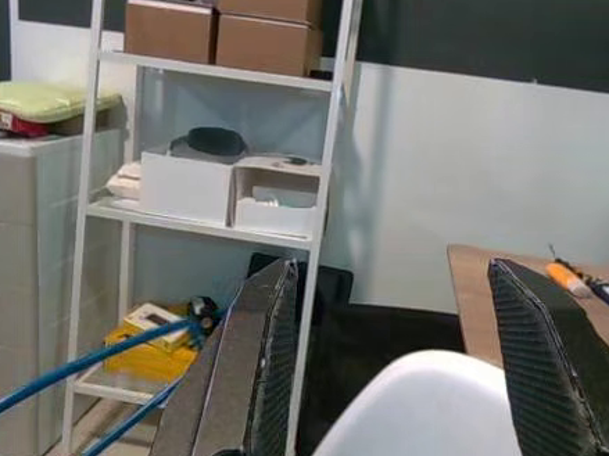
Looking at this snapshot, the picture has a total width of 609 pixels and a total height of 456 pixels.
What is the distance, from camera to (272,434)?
0.080 metres

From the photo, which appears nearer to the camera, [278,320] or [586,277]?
[278,320]

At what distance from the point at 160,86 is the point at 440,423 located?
1222 millimetres

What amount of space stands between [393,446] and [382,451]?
0.011 metres

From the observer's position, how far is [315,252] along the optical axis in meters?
1.171

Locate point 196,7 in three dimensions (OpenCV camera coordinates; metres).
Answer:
(-0.228, -0.467, 1.186)

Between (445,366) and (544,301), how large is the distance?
35.8cm

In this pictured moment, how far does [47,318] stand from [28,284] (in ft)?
0.333

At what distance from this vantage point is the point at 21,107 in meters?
1.167

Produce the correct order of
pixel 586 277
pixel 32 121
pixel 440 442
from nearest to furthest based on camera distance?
1. pixel 440 442
2. pixel 586 277
3. pixel 32 121

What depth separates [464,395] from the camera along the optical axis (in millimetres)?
405

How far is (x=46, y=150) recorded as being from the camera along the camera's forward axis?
1186mm

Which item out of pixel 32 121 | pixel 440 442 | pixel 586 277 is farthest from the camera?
pixel 32 121

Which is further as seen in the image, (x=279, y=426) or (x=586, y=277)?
(x=586, y=277)

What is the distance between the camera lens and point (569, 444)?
71 mm

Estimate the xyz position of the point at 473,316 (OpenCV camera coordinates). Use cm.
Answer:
(21.0, 11.1, 68.7)

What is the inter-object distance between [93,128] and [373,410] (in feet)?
3.284

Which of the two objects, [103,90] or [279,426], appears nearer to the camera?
[279,426]

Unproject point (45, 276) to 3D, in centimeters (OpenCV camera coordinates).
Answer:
(-54.9, 10.3, 123.8)

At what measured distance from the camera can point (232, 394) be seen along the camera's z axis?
0.075 m

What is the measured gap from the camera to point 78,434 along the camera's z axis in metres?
1.408

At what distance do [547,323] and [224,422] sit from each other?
0.048 metres

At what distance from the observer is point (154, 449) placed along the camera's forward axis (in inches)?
2.80
